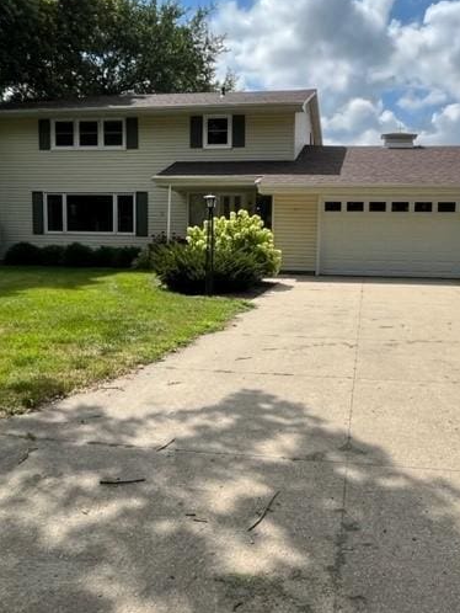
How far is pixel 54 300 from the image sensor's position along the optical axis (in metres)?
9.94

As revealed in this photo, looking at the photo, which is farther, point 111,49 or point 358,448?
point 111,49

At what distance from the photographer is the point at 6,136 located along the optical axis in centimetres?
2067

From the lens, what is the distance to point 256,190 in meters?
18.2

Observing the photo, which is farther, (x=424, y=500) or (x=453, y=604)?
(x=424, y=500)

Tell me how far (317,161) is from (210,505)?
16.9 meters

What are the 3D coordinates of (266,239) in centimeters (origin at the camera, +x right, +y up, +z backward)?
(86, 159, -1405)

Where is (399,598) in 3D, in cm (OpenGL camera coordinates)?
(66, -114, -230)

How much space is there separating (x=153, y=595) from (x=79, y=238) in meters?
18.8

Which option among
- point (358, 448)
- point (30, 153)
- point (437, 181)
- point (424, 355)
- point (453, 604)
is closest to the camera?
point (453, 604)

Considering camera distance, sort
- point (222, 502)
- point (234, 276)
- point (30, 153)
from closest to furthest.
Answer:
point (222, 502) → point (234, 276) → point (30, 153)

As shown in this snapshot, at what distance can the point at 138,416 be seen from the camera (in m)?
4.52

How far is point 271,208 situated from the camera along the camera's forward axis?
17965 millimetres

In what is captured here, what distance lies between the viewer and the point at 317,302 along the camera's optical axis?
445 inches

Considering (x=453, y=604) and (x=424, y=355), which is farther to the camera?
(x=424, y=355)

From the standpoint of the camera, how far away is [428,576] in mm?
2441

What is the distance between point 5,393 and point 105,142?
53.9 feet

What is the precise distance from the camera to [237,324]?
879 cm

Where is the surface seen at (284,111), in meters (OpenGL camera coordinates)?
(1.69, 6.01, -18.23)

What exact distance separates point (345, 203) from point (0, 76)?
15510 millimetres

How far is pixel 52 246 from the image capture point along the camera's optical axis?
19771 mm

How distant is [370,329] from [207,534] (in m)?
6.08

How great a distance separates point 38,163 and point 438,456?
761 inches
